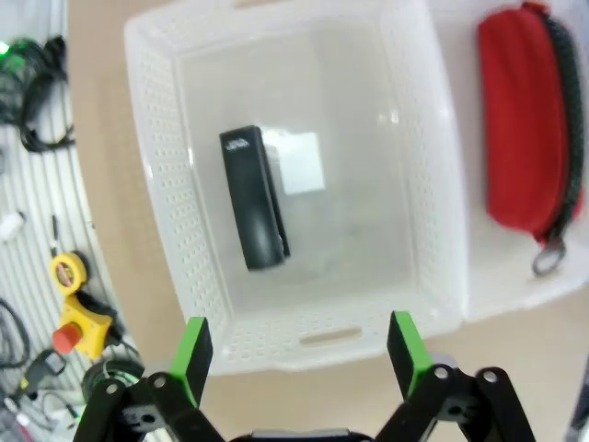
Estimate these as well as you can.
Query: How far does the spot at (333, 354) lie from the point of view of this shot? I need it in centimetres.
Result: ~24.5 cm
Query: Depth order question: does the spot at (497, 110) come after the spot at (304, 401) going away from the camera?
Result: nope
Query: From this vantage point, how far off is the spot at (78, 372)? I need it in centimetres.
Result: ~49.3 cm
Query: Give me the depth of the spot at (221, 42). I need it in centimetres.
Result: ~25.9 cm
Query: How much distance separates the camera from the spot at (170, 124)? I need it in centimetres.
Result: ~25.4 cm
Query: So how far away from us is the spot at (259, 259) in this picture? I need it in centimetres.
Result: ~24.6 cm
